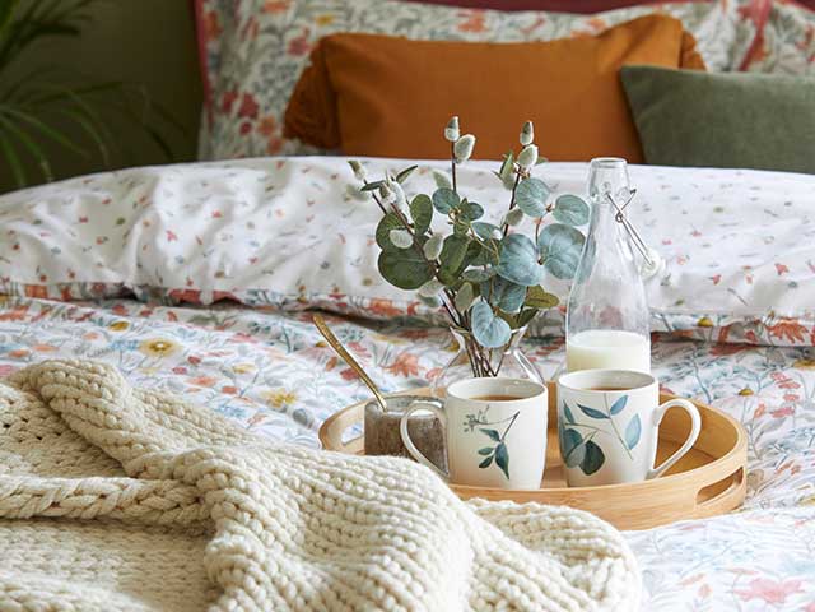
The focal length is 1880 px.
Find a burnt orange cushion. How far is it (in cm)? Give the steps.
Position in the image: (480, 92)
Endpoints: (289, 103), (702, 65)
Apparent size = √((702 − 289)² + (103 − 65)²) = 415 px
Physical size ≈ 57.7 cm
Depth = focal length × physical size / apparent size = 1880 × 57.7 / 415 = 261.4 cm
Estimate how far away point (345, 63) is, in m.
2.70
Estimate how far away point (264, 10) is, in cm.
289.9
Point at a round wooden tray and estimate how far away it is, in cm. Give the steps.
Position in the image: (618, 501)
Endpoints: (324, 448), (744, 478)
Apparent size = √((744 − 324)² + (478 − 448)²) = 421 px
Physical size ≈ 34.5 cm
Depth = focal length × physical size / apparent size = 1880 × 34.5 / 421 = 154.1 cm
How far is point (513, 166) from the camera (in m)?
1.63
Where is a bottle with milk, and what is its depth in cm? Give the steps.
Position in the image: (609, 283)
Endpoints: (606, 158), (609, 367)
Apparent size = √((609 − 606)² + (367 − 158)²) = 209 px
Physical size ≈ 18.3 cm
Depth = focal length × physical size / apparent size = 1880 × 18.3 / 209 = 164.6 cm
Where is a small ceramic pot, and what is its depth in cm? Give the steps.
Position in the image: (391, 436)
Endpoints: (366, 417), (443, 445)
Apparent size = √((443 − 366)² + (445 − 417)²) = 82 px
Physical size ≈ 7.0 cm
Depth = focal length × physical size / apparent size = 1880 × 7.0 / 82 = 160.5 cm
